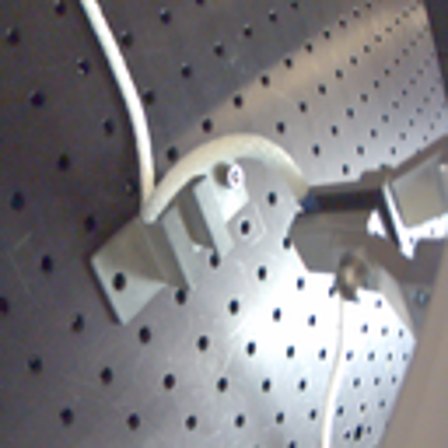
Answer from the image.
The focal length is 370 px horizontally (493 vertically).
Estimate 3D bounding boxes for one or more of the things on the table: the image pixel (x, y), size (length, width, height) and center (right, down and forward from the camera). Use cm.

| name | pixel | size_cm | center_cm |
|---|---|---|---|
| gray metal bracket | [141, 260] | [5.3, 3.1, 2.8] | [-2.7, 1.0, 15.9] |

